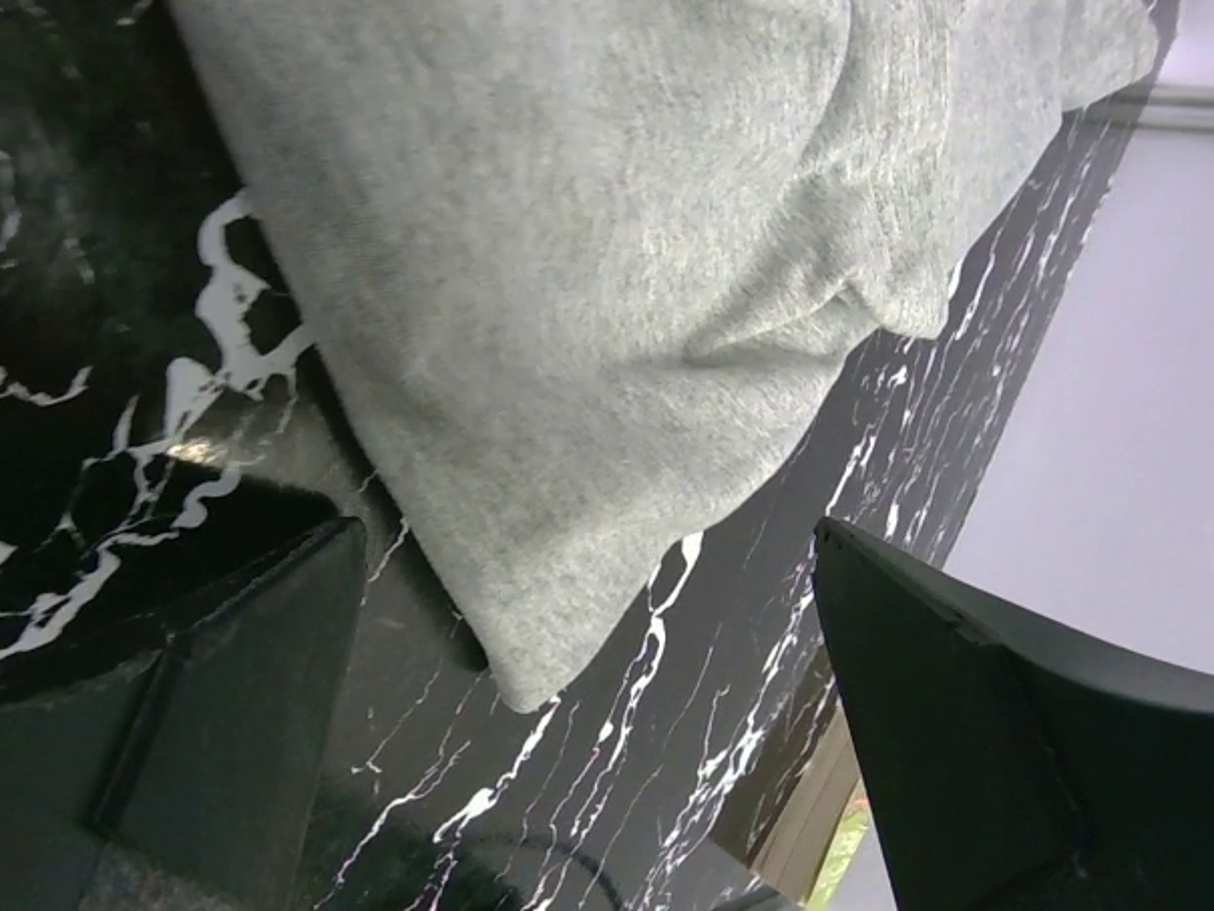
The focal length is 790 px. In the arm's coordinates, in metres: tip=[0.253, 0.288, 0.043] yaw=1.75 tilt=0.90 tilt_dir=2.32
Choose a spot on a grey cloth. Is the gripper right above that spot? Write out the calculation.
Grey cloth: pixel (591, 202)
Spot straight below the gripper: (543, 519)
Offset right in the picture ≈ 0.015 m
Offset up in the picture ≈ 0.059 m
Picture right, in the arm's axes = (cos(yaw), sin(yaw)) = (cos(1.75), sin(1.75)) = (-0.178, 0.984)
Picture up, in the arm's axes = (-sin(yaw), cos(yaw)) = (-0.984, -0.178)
Move = offset right × picture right + offset up × picture up = 0.015 × (-0.178, 0.984) + 0.059 × (-0.984, -0.178) = (-0.061, 0.004) m
New position = tip + move = (0.253, 0.288) + (-0.061, 0.004) = (0.192, 0.292) m
Distance to move = √((-0.061)² + 0.004²) = 0.061 m
Lined up (within 0.02 m)? 0.061 ≥ 0.02, so no
